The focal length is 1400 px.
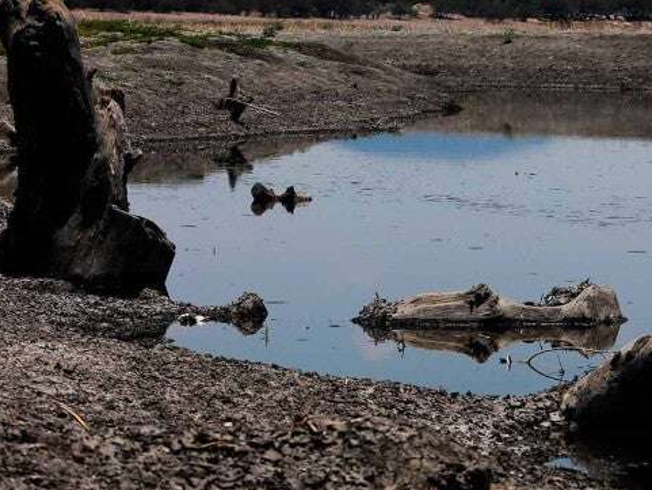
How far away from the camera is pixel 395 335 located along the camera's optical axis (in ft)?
93.7

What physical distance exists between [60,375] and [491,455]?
6.36 metres

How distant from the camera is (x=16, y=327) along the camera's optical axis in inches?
969

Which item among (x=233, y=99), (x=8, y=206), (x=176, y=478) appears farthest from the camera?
(x=233, y=99)

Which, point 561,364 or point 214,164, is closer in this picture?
point 561,364

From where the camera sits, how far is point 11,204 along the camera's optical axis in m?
40.7

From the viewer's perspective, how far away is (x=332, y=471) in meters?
16.5

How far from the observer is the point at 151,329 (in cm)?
2768

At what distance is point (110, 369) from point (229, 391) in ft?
6.45

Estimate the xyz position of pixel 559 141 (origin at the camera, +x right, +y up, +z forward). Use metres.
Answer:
(11.14, 4.92, 66.63)

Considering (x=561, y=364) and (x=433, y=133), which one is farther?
(x=433, y=133)

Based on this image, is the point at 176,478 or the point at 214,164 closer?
the point at 176,478

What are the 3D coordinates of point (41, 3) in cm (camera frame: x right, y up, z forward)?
(-577, 489, 2842)

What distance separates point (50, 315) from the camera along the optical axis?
26.9 meters

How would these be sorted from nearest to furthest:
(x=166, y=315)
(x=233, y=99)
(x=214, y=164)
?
1. (x=166, y=315)
2. (x=214, y=164)
3. (x=233, y=99)

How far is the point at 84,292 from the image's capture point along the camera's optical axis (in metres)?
29.6

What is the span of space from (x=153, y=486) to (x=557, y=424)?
28.5ft

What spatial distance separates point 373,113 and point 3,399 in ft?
200

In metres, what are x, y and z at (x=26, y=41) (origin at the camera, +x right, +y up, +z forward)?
(-6.06, 4.12, 28.39)

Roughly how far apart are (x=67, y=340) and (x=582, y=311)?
1112cm

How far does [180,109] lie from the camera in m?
67.0

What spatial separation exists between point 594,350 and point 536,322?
234 centimetres

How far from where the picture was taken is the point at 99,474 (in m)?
16.1
